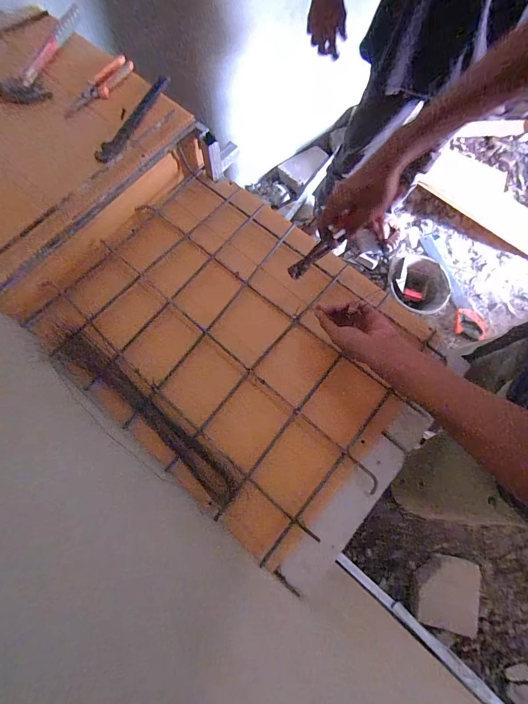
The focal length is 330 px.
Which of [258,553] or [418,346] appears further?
[418,346]

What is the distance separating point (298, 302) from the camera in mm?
659

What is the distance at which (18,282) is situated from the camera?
0.611 metres

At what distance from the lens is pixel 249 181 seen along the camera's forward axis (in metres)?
1.711

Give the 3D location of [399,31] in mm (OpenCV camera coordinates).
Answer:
(316, -745, 761)

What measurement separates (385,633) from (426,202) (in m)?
1.812

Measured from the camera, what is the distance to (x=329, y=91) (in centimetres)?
147.0

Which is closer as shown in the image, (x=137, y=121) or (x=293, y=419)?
(x=293, y=419)

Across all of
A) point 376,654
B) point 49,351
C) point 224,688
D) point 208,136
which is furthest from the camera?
point 376,654

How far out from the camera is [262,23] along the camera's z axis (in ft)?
3.633

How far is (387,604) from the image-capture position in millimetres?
1136

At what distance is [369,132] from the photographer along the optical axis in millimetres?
963

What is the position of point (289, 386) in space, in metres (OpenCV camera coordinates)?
(0.047, 0.064, 0.607)

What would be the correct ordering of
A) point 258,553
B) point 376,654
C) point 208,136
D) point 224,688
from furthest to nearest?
1. point 376,654
2. point 208,136
3. point 258,553
4. point 224,688

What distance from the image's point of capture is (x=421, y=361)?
62.3 centimetres

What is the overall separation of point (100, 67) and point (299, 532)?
103.5cm

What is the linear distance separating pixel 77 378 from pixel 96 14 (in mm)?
1003

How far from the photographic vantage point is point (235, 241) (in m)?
0.689

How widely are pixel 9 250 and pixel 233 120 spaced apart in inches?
47.53

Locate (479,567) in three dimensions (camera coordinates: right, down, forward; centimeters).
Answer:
(79.7, 79.9, 121.0)

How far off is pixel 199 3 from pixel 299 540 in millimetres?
1422

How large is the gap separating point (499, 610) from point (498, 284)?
1.340 meters

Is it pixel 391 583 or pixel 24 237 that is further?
pixel 391 583
